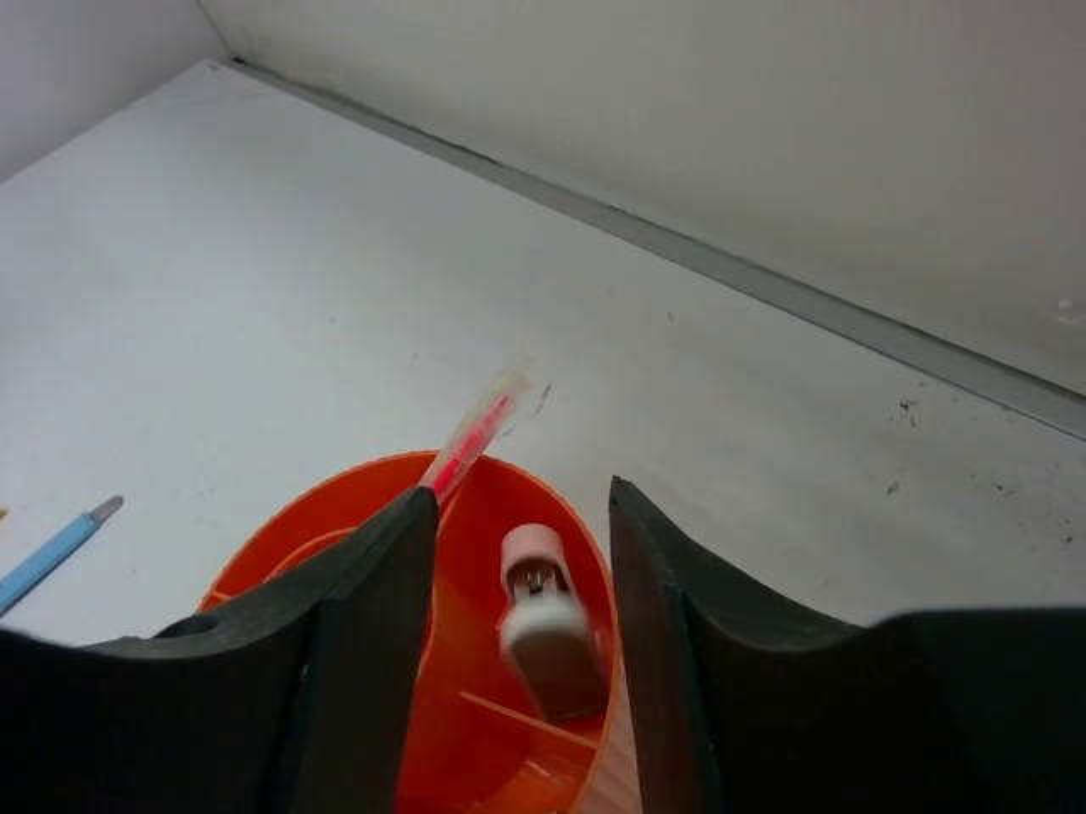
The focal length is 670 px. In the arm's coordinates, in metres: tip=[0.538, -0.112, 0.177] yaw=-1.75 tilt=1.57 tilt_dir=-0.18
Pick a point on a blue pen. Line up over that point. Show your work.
Blue pen: at (80, 529)
Where the gripper would land: (570, 599)
Offset right in the image ≈ -0.316 m
Offset up in the image ≈ 0.123 m
Image right, in the arm's axes = (cos(yaw), sin(yaw)) = (cos(-1.75), sin(-1.75)) = (-0.178, -0.984)
Image up, in the arm's axes = (-sin(yaw), cos(yaw)) = (0.984, -0.178)
Move = offset right · image right + offset up · image up = -0.316 · (-0.178, -0.984) + 0.123 · (0.984, -0.178) = (0.177, 0.289) m
Target = tip + move = (0.538, -0.112) + (0.177, 0.289) = (0.715, 0.177) m
Length of the move = √(0.177² + 0.289²) = 0.339 m
Lined up to begin with (within 0.02 m)? 0.339 ≥ 0.02, so no
